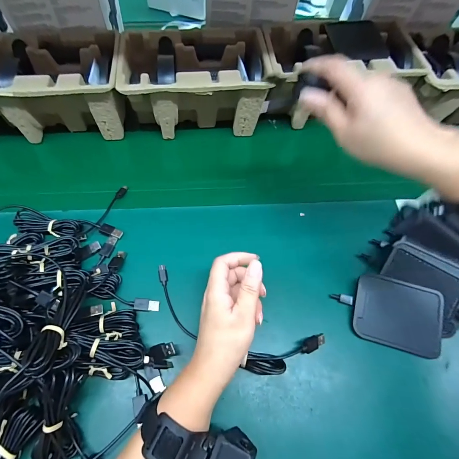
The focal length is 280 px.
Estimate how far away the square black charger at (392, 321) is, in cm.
33.5
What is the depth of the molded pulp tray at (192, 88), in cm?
46.2
